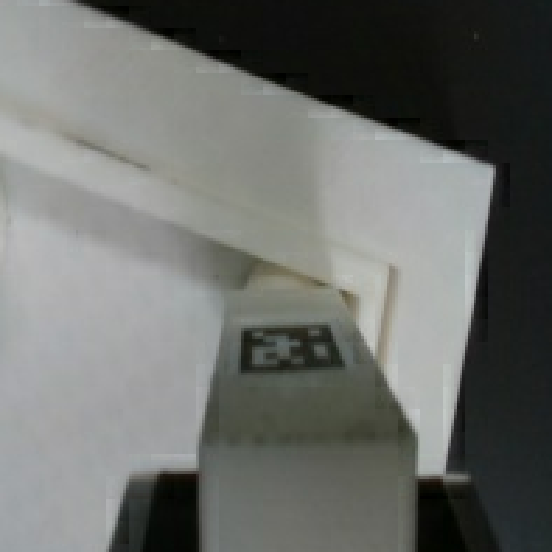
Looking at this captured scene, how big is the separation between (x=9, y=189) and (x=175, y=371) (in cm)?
6.4

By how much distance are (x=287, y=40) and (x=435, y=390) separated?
0.07 metres

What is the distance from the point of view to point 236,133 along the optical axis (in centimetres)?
11.6

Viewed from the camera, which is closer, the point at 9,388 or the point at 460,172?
the point at 460,172

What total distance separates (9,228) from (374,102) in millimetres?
121

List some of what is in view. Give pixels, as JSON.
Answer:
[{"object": "leg", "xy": [298, 424]}]

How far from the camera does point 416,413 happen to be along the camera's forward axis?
12.3cm

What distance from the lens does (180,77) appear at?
115mm

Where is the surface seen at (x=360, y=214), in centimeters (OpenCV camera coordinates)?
(2.2, -0.9, 11.7)

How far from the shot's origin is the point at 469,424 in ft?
0.49

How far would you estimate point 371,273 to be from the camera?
0.12m

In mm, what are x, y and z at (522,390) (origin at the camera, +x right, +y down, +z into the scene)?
(81, 21, 148)

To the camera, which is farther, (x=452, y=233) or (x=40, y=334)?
(x=40, y=334)

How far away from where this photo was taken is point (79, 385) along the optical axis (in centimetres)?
15.4

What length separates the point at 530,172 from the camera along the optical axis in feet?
0.46

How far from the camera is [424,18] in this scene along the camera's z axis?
136 mm

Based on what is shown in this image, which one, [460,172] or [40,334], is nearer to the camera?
[460,172]

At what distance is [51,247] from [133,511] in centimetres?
9.3
